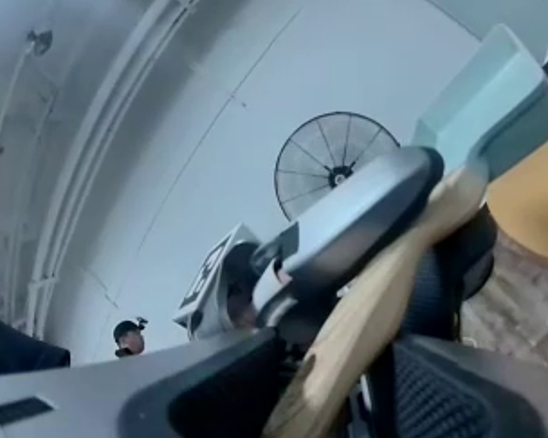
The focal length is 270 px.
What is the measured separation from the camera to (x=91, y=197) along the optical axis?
276.4cm

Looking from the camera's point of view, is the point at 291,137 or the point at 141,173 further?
the point at 141,173

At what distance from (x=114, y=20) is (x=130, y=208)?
5.535 ft

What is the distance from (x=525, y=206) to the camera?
13.10 inches

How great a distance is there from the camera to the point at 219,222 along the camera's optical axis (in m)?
2.343

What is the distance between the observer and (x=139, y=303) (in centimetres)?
278.0

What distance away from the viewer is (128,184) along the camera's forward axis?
259.0cm

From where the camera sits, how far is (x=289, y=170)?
1674 millimetres

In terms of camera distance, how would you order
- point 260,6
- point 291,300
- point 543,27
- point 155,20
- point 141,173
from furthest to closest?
point 141,173 > point 260,6 > point 155,20 > point 543,27 > point 291,300

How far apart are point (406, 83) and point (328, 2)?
2.982ft

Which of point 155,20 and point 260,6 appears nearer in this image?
point 155,20

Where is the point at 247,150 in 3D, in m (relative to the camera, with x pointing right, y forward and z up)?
(-0.218, 2.158, 0.543)

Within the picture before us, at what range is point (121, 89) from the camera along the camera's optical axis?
1985 mm

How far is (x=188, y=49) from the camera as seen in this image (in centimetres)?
219.5

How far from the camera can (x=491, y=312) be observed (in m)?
1.090

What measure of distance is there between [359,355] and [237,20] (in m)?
2.625

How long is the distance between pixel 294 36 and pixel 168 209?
1835 mm

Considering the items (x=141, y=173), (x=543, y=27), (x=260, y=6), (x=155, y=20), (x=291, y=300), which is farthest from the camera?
(x=141, y=173)

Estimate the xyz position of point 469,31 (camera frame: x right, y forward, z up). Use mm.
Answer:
(1222, 1231, 1222)

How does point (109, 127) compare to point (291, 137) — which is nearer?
point (291, 137)

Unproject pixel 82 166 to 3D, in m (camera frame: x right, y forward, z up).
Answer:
(-1.695, 2.203, 0.420)

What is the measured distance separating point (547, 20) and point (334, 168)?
56.21 inches
